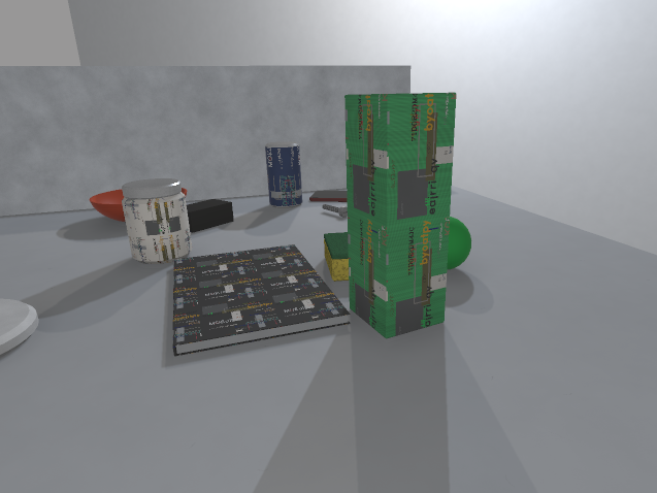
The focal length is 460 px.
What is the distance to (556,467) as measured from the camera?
0.848 ft

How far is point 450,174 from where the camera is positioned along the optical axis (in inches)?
15.29

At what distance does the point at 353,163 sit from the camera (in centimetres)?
41.1

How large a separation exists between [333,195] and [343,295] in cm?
49.5

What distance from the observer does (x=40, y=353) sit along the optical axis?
412 mm

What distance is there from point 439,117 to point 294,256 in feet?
0.957

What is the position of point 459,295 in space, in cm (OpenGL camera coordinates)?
(14.2, -5.3, -49.0)

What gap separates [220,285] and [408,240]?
0.232 meters

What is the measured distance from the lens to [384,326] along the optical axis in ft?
1.333

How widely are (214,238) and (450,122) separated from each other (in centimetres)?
45.7

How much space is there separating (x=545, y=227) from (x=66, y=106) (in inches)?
40.98

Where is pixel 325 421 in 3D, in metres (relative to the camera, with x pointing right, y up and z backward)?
(-0.002, -0.118, -0.308)

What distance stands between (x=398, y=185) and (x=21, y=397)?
1.076ft

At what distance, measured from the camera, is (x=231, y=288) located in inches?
19.92

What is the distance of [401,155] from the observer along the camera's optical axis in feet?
1.190

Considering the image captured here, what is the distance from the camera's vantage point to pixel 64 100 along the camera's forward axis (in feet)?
3.511

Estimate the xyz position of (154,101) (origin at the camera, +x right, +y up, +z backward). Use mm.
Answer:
(-411, 342, -1116)

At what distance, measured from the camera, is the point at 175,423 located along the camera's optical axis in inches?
12.35
